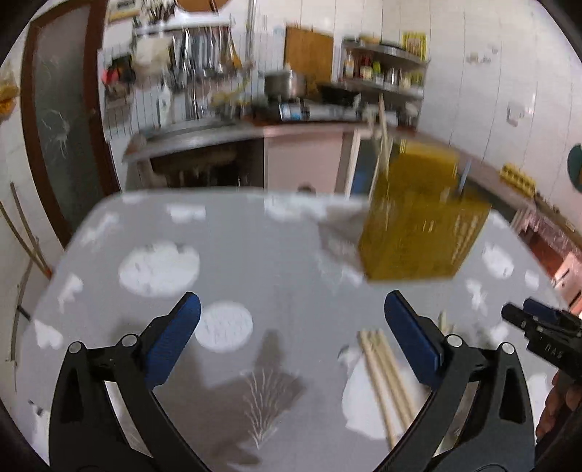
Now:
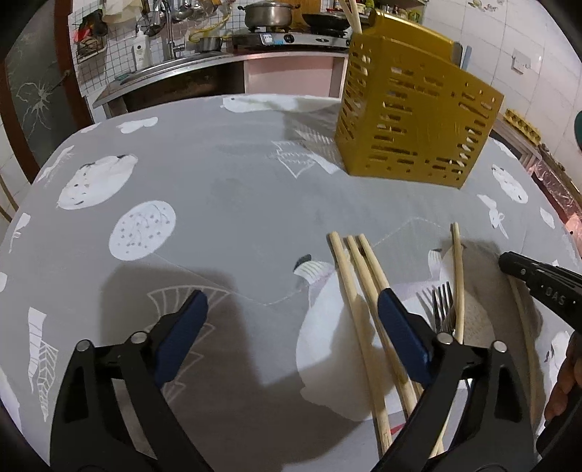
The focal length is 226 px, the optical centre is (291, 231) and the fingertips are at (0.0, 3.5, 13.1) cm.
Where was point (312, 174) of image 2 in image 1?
[346, 288]
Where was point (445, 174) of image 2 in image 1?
[441, 272]
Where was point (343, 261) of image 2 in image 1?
[368, 348]
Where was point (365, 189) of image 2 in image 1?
[382, 293]
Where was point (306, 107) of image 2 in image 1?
[334, 216]
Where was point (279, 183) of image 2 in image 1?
[323, 295]
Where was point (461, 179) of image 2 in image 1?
[453, 272]
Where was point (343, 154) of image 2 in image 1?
[365, 261]
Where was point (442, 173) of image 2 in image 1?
[438, 271]
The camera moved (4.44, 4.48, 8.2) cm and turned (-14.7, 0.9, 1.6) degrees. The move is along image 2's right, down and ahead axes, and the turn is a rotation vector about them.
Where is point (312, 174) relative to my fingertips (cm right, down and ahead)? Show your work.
Same point in image 1: (346, 288)
Lens distortion: too large to triangulate
Estimated depth ≈ 19.2 cm
Right of the camera = (x - centre x) × depth / focal length = (312 - 291) × 19.2 / 226 = 1.8 cm
Down from the camera = (y - centre y) × depth / focal length = (174 - 231) × 19.2 / 226 = -4.8 cm
From the fingertips = (right, down, depth) - fingertips = (1.8, -4.8, 19.2) - (0.0, 3.5, 13.1) = (1.8, -8.3, 6.1) cm
Would closing now pinch that exact spot? no
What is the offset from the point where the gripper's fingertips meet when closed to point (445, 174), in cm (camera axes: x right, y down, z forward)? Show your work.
Same point in image 1: (441, 272)
Lens distortion: too large to triangulate
Estimated depth ≈ 19.5 cm
Right of the camera ≈ 16.6 cm
Down from the camera ≈ -6.1 cm
From the fingertips = (right, down, depth) - fingertips = (16.6, -6.1, 19.5) - (0.0, 3.5, 13.1) = (16.6, -9.6, 6.4) cm
Would closing now pinch that exact spot? no
